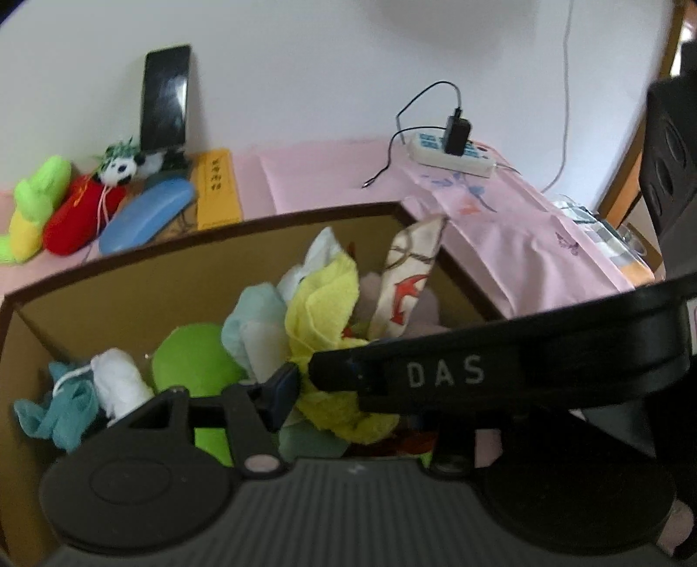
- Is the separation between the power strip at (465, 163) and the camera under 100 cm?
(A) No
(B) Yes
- B
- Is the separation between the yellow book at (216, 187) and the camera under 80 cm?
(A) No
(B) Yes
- B
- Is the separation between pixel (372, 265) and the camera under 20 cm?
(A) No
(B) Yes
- A
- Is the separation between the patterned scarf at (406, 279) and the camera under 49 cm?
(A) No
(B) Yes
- B
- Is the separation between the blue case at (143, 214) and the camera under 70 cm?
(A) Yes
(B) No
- A
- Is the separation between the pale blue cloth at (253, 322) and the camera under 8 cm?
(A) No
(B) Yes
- A
